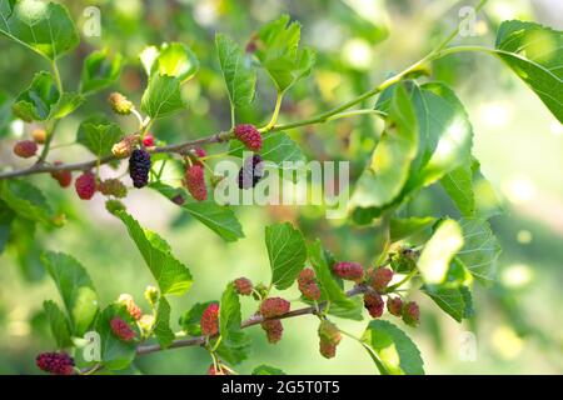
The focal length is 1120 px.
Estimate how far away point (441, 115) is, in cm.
51.4
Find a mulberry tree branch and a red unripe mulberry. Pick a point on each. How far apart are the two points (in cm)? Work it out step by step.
Mulberry tree branch: at (247, 325), depth ≈ 57.4 cm
Red unripe mulberry: at (55, 363), depth ≈ 60.6 cm
Offset across the image ≈ 10.7 cm
Depth offset = 60.6 - 57.4 = 3.2 cm
Total distance = sqrt(offset across the image^2 + depth offset^2) = sqrt(10.7^2 + 3.2^2) = 11.2 cm
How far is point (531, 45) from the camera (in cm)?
53.5
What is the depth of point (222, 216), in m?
0.590
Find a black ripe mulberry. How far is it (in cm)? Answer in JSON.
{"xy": [139, 168], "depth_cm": 55.6}
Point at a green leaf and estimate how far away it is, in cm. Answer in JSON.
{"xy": [389, 158], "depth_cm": 48.9}
